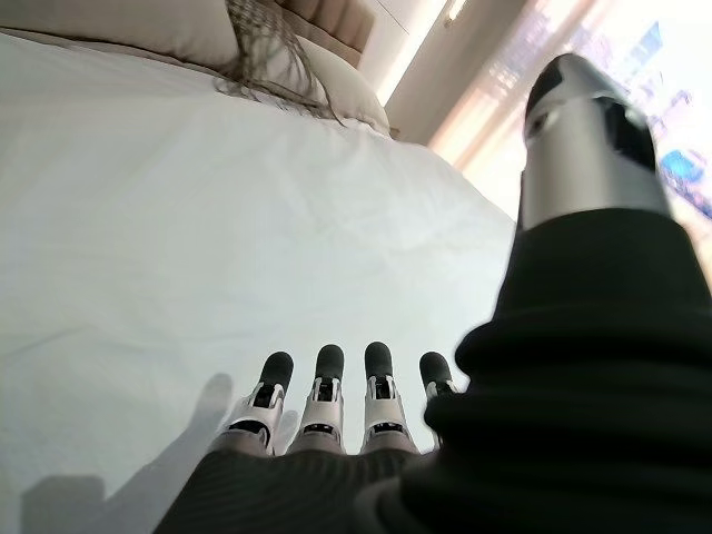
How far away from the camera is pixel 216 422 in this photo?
0.752 ft

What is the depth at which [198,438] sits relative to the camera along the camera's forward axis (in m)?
0.22

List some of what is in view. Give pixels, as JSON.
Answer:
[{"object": "duvet", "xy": [167, 245]}]

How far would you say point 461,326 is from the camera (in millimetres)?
387
